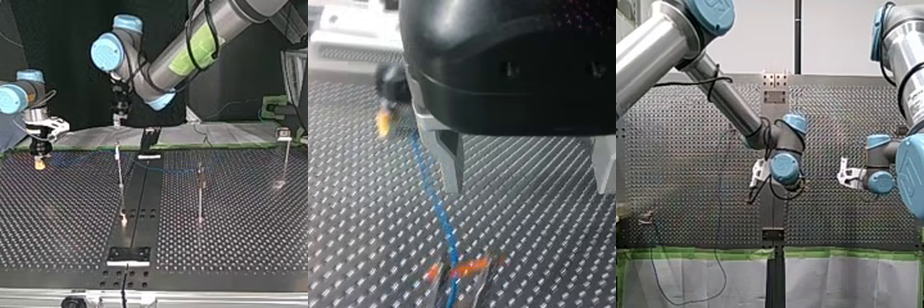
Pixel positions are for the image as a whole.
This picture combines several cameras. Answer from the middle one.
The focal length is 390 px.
Comparing the spot at pixel (592, 190) with the spot at pixel (312, 191), the nearer to the camera is the spot at pixel (312, 191).
Of the spot at pixel (606, 204) and the spot at pixel (320, 214), the more distant from the viewpoint is the spot at pixel (606, 204).
From the lens, the spot at pixel (324, 214) is about 44 cm away.
The camera is separated from the spot at pixel (322, 102) by 66 cm.
Straight-line distance, the spot at pixel (592, 190) to the spot at pixel (320, 214): 37 cm.
Seen from the camera, the spot at pixel (403, 226) lies at a depth of 45 cm.
